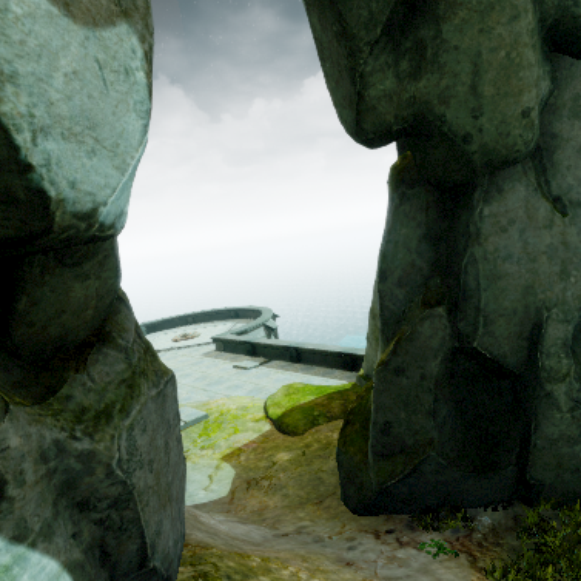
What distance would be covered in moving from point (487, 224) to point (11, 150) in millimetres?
6598

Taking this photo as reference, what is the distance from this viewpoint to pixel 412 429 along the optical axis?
28.0 feet

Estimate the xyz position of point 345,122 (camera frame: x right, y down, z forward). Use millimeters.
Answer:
(944, -2648, 8047)

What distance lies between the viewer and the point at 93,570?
13.8ft

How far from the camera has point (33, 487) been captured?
12.1ft

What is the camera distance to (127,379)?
490 cm

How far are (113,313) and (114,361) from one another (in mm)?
636

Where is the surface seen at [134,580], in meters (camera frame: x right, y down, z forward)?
(-1.42, 2.72, 4.64)

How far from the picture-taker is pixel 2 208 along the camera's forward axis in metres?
3.00

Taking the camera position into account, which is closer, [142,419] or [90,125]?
[90,125]

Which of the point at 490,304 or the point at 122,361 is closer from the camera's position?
the point at 122,361

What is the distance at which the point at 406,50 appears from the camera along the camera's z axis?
23.9 ft

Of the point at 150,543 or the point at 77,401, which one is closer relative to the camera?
the point at 77,401

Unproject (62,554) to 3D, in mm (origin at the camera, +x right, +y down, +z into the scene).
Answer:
(-1689, 2004, 3831)

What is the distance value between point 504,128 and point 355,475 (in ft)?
22.5

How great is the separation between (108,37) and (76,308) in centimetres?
222

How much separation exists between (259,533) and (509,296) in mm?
5961

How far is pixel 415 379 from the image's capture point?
8505mm

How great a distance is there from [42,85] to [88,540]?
3.44 meters

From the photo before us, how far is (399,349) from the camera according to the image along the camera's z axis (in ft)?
28.2

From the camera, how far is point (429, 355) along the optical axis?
329 inches

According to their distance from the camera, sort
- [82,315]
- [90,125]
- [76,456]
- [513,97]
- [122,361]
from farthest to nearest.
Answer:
[513,97], [122,361], [82,315], [76,456], [90,125]

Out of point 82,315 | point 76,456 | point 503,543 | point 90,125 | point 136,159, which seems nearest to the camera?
point 90,125
